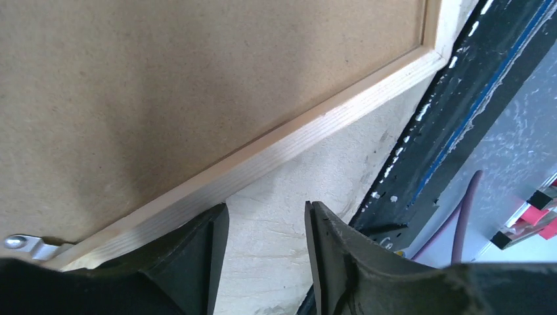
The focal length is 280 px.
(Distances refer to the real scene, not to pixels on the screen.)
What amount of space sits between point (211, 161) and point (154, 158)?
0.024 meters

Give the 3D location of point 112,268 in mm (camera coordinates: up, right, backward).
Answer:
(-25, -39, -65)

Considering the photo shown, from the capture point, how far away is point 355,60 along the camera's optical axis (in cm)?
13.6

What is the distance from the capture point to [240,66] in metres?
0.106

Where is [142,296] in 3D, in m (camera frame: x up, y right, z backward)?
(-0.029, -0.030, -0.060)

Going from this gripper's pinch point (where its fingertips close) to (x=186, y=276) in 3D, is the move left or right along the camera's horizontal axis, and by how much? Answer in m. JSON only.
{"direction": "left", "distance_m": 0.022}

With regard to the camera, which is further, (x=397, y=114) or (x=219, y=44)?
(x=397, y=114)

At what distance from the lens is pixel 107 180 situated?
0.358 ft

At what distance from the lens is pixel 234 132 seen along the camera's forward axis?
0.408 ft

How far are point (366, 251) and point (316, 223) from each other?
4.4 cm

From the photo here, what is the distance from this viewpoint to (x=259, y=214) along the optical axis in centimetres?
17.5

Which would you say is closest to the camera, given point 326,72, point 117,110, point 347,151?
point 117,110

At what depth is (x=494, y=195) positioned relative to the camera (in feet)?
1.286

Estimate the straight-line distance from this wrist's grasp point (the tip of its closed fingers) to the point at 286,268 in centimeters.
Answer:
10.7

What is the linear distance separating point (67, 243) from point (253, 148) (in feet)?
0.291

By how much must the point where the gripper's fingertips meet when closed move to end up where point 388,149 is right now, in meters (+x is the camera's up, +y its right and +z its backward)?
(0.033, 0.085, -0.058)

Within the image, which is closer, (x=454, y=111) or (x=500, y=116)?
(x=454, y=111)

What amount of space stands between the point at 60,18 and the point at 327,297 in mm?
117

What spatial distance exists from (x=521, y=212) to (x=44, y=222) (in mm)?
726

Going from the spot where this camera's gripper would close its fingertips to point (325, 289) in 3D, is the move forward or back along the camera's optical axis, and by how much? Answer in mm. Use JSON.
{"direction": "back", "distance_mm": 43}

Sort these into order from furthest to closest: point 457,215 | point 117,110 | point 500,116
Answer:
point 457,215, point 500,116, point 117,110

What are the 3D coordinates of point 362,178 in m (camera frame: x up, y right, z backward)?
(-0.013, 0.059, -0.210)

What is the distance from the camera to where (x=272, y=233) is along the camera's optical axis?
194 mm

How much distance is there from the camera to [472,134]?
0.245m

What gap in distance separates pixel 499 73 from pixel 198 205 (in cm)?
23.3

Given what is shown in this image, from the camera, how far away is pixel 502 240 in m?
0.550

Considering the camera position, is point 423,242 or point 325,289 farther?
point 423,242
